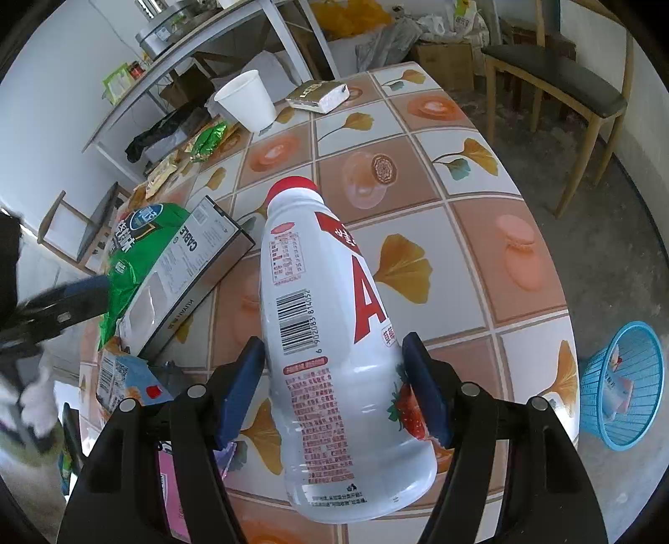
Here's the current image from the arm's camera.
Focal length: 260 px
Of the tiled table at (473, 251) and the small flat box at (320, 94), which lies nearer to the camera?
tiled table
Length of the straight line joining the white paper cup at (247, 103) and the tiled table at (473, 251) (meters)? Just the number.
0.331
The white paper cup at (247, 103) and the white plastic bottle at (330, 335): which one is nearer to the camera?
white plastic bottle
Which is the closer of the two, the point at (233, 268) or the point at (465, 381)?
point at (465, 381)
